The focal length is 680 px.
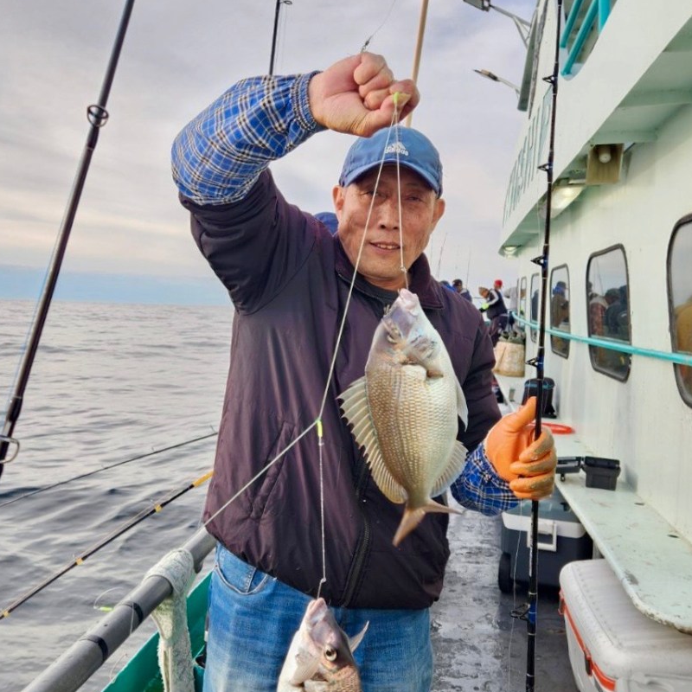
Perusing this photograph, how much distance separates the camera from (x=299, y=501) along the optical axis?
2.10 meters

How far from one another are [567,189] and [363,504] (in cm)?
520

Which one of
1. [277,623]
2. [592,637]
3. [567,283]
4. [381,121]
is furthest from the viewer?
[567,283]

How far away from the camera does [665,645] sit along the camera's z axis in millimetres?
3021

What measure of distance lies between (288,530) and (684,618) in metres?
2.00

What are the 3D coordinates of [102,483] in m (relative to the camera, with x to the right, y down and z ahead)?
(-3.80, 2.14, 10.48)

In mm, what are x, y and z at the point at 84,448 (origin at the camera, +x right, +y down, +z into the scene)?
(-4853, 1903, 12489)

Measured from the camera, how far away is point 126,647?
5960 mm

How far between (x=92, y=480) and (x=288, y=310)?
9.43 m

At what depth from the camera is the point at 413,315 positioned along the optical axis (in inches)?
69.1

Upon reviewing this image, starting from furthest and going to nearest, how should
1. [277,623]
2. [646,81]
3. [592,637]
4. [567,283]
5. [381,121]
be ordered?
[567,283], [646,81], [592,637], [277,623], [381,121]

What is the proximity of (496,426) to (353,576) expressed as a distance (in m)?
0.64

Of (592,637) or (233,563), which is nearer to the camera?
(233,563)

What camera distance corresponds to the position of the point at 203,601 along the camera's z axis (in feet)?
10.6

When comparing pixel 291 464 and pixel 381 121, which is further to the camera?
pixel 291 464

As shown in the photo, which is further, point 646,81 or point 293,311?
point 646,81

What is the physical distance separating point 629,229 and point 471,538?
324cm

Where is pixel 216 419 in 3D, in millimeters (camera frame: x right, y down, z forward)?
(-3233, 1831, 16894)

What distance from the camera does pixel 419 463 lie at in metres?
1.76

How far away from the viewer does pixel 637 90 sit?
13.0ft

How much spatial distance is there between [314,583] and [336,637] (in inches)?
12.3

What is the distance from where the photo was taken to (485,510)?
2378 millimetres

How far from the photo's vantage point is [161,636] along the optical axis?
2.52 metres
